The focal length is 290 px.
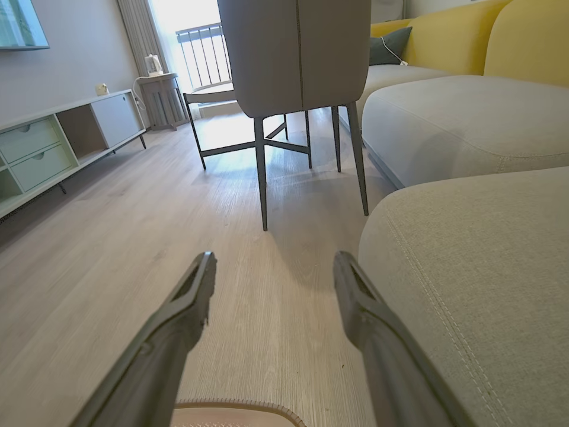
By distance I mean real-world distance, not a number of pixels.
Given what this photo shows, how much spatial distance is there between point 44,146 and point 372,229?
6.537 ft

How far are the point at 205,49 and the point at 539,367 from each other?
4.274 metres

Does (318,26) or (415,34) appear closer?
(318,26)

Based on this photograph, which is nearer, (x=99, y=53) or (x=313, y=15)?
(x=313, y=15)

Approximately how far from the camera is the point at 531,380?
0.218 m

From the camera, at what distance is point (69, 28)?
2490 millimetres

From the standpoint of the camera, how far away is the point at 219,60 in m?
3.743

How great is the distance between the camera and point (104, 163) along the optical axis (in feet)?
8.468

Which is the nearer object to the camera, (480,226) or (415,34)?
(480,226)

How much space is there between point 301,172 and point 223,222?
0.565 meters

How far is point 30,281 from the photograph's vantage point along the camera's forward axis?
1.071m

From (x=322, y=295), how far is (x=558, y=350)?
58.6cm

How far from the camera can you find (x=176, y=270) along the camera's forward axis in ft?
3.245

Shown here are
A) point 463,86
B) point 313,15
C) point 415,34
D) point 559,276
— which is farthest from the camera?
point 415,34

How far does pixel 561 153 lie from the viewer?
1.873ft

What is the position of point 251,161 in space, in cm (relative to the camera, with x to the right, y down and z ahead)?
(-22.2, -34.5, 191.9)

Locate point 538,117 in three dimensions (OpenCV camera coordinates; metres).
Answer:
(0.603, -0.229, 0.700)

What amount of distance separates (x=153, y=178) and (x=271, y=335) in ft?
5.284

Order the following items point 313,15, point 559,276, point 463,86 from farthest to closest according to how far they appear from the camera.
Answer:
point 463,86
point 313,15
point 559,276

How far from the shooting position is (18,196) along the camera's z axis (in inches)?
58.12

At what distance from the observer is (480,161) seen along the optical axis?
0.648 metres

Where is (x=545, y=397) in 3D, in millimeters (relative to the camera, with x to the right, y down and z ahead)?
(187, 132, 208)

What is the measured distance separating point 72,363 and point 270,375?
1.707ft
